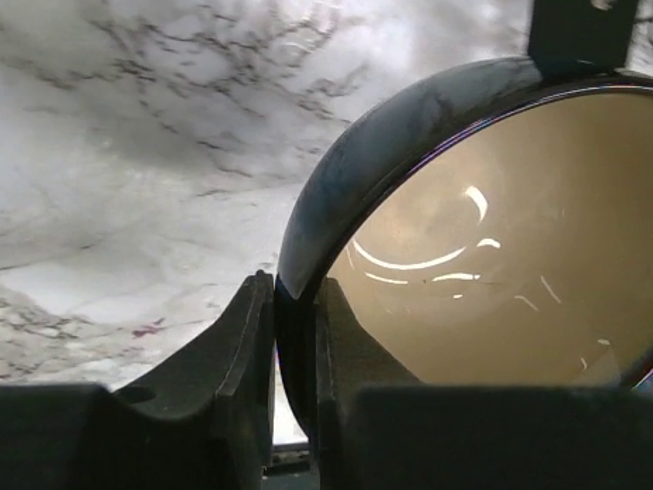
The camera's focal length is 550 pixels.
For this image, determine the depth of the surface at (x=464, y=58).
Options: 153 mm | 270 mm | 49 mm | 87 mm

270 mm

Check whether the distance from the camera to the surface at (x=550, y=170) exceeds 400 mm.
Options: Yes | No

No

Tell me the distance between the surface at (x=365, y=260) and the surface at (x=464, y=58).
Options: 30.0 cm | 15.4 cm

15.4 cm

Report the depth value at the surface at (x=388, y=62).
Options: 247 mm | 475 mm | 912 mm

247 mm

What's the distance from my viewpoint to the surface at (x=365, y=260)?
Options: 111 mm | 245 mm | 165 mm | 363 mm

165 mm

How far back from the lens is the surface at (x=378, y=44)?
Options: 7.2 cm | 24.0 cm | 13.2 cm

24.0 cm

